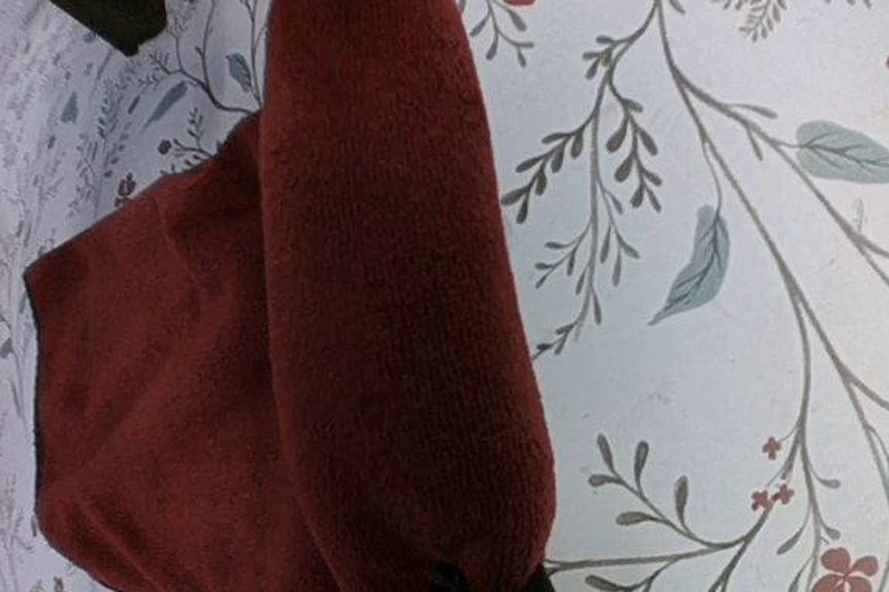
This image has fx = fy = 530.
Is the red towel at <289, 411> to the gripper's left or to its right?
Left, I think.
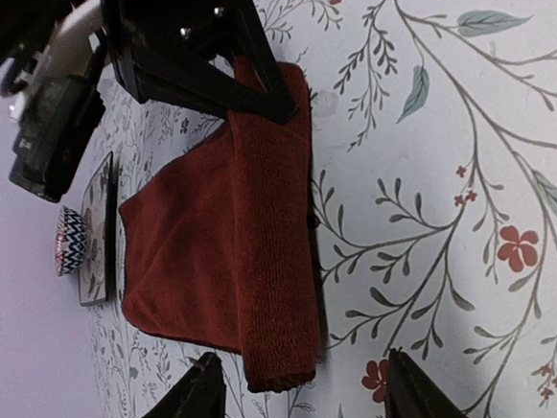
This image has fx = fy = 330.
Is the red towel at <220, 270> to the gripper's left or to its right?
Left, I think.
